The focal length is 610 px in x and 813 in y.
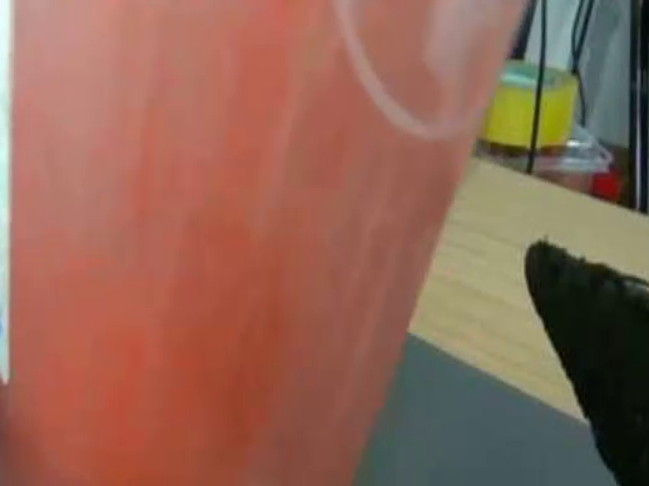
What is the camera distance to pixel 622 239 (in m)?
0.380

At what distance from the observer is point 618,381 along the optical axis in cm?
10.7

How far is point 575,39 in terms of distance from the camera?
140.6 cm

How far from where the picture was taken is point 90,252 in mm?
70

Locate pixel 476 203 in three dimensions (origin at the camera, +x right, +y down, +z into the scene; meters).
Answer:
(0.087, -0.017, 0.378)

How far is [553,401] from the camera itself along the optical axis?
0.766 feet

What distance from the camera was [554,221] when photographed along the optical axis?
0.380 meters

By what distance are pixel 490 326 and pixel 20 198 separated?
8.72 inches

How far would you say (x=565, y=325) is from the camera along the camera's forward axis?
120 millimetres

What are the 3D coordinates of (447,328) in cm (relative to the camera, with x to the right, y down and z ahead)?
(4.8, 2.6, 25.7)

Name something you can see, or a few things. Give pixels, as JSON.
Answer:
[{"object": "red cup", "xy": [227, 221]}]

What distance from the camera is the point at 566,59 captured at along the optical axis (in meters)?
1.413
